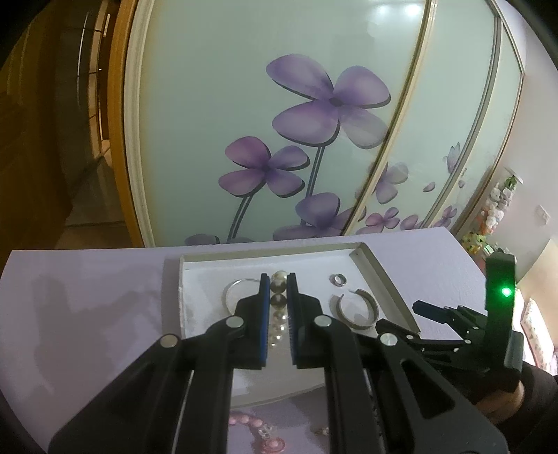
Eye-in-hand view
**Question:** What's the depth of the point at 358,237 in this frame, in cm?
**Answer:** 40.7 centimeters

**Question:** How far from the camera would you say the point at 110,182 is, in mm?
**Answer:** 1546 millimeters

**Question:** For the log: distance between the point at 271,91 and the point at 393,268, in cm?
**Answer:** 49.3 centimeters

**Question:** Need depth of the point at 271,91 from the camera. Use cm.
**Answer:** 46.2 centimeters

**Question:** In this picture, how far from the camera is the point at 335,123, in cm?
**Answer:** 57.6 centimeters

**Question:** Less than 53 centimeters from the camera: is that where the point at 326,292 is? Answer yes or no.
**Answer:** yes

